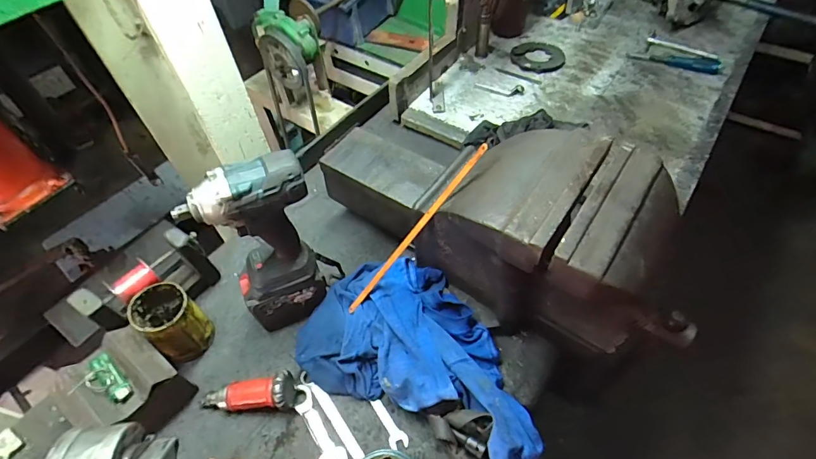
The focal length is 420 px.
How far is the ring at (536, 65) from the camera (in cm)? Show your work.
Edges: (509, 54), (565, 60)
Physical span parallel to the image plane ≈ 13.6 cm
Span in pixels = √((565 - 509)² + (60 - 54)²) = 56 px
Depth = focal length × physical span / span in pixels = 420 × 13.6 / 56 = 102.0 cm
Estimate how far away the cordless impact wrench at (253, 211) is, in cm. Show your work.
Edges: (208, 170), (319, 304)
Physical span parallel to the image plane ≈ 23.7 cm
Span in pixels = √((319 - 208)² + (304 - 170)²) = 174 px
Depth = focal length × physical span / span in pixels = 420 × 23.7 / 174 = 57.2 cm
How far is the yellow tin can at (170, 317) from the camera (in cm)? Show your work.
Edges: (141, 291), (204, 353)
Physical span parallel to the image plane ≈ 13.0 cm
Span in pixels = √((204 - 141)² + (353 - 291)²) = 88 px
Depth = focal length × physical span / span in pixels = 420 × 13.0 / 88 = 62.0 cm
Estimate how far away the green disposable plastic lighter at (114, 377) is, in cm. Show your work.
Edges: (93, 357), (127, 401)
Physical span parallel to the image plane ≈ 7.1 cm
Span in pixels = √((127 - 93)² + (401 - 357)²) = 56 px
Depth = focal length × physical span / span in pixels = 420 × 7.1 / 56 = 53.2 cm
